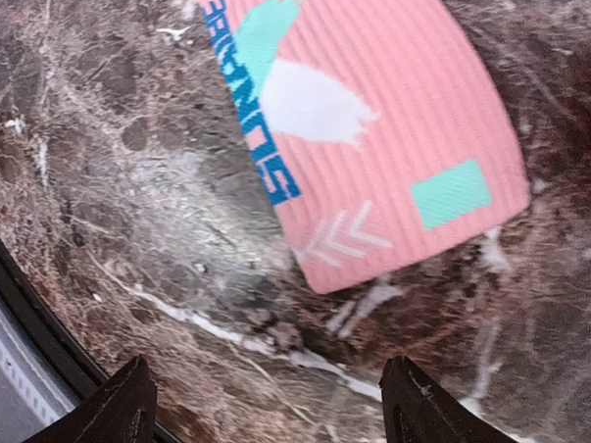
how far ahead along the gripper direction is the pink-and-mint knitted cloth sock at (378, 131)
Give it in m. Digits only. 0.042
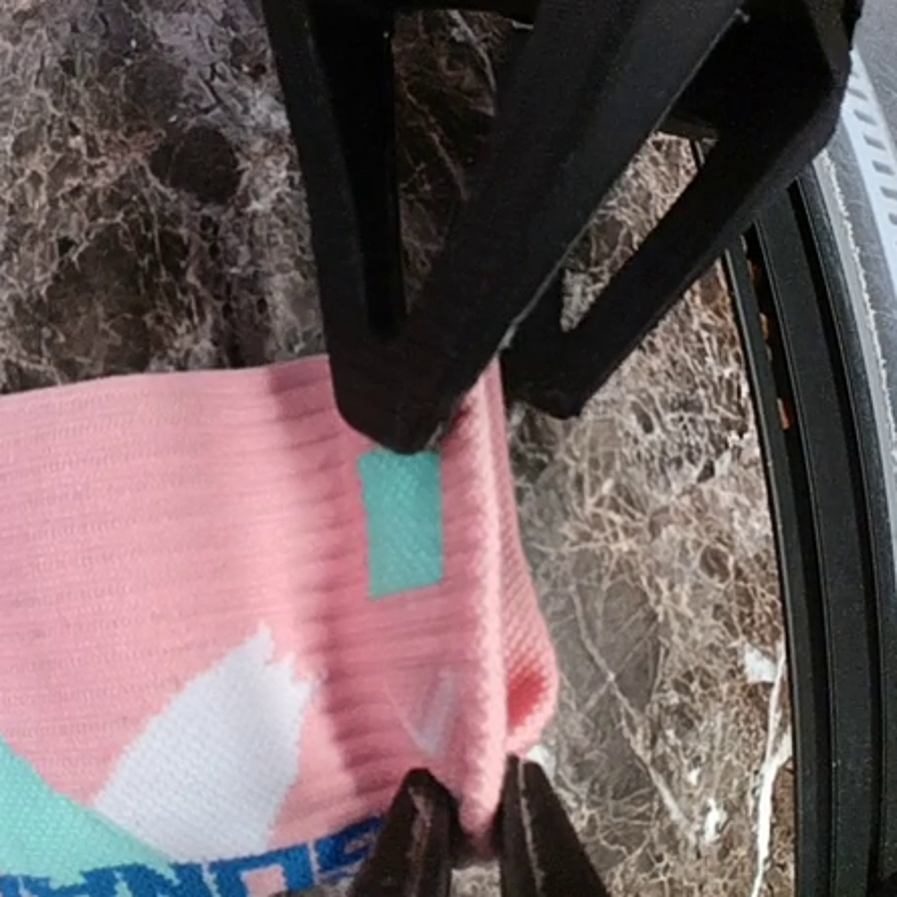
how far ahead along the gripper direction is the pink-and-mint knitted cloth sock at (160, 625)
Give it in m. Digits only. 0.011
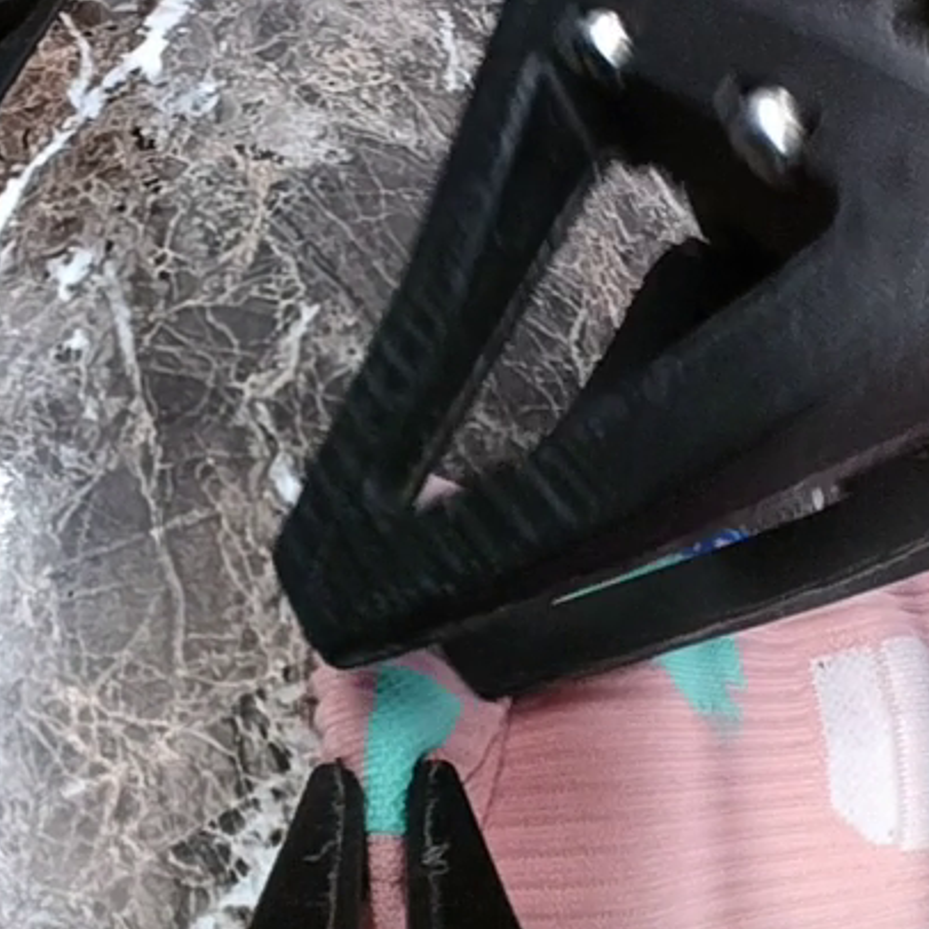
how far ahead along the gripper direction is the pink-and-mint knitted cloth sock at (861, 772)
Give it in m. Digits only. 0.011
